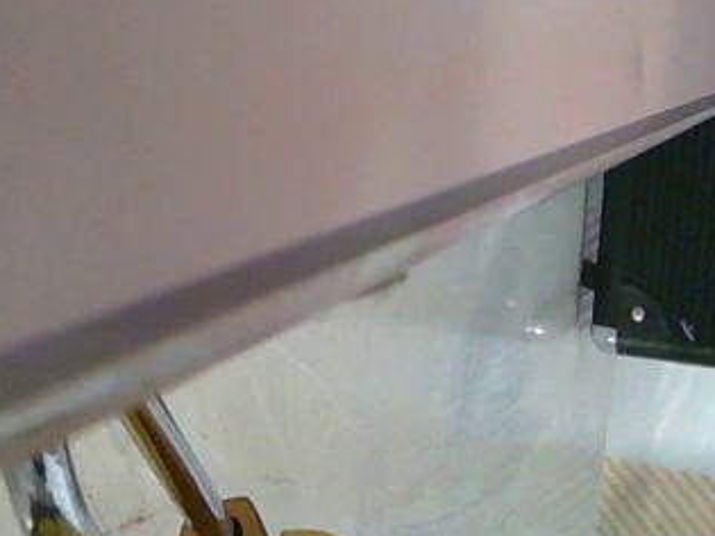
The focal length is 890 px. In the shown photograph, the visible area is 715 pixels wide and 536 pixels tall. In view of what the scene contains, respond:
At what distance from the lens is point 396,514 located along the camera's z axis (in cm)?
28.8

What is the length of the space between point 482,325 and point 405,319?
76 millimetres

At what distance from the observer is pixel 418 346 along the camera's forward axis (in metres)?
0.29

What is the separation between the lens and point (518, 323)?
1.282 feet

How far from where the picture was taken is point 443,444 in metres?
0.32

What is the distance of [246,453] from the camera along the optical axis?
202 millimetres

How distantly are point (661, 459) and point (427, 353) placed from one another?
0.41m

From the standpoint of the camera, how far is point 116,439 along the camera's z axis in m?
0.16

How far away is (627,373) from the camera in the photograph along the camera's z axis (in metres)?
0.66

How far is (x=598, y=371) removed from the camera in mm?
551

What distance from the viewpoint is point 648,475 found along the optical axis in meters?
0.65

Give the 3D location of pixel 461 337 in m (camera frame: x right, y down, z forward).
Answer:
(0.036, 0.025, 0.328)

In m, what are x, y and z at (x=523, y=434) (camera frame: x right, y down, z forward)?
(0.073, 0.075, 0.416)

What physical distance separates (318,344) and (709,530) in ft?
1.62

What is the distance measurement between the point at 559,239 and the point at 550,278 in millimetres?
22

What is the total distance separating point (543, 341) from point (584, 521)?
0.589ft

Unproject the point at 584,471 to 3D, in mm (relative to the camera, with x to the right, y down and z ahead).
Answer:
(131, 119, 545)
